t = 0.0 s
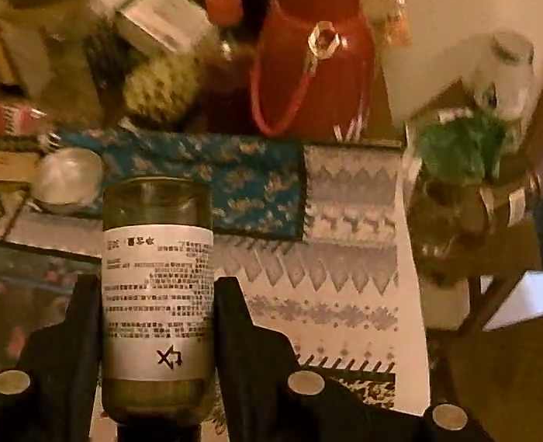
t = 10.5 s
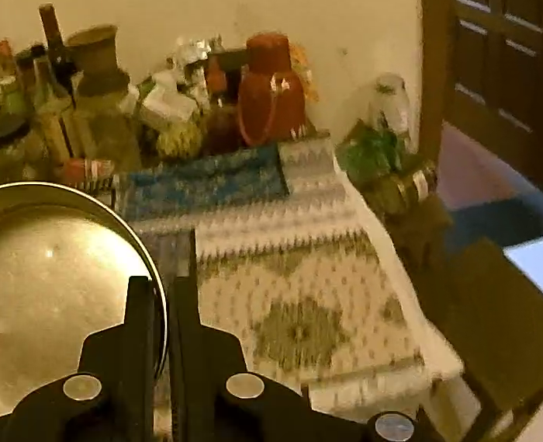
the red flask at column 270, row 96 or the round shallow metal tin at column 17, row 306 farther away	the red flask
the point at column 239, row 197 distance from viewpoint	26.3 in
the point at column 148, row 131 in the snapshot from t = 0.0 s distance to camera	16.3 in
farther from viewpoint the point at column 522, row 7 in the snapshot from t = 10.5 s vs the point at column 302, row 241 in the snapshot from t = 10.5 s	the point at column 522, row 7 in the snapshot from t = 10.5 s
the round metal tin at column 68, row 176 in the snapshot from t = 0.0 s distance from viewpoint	15.7 in
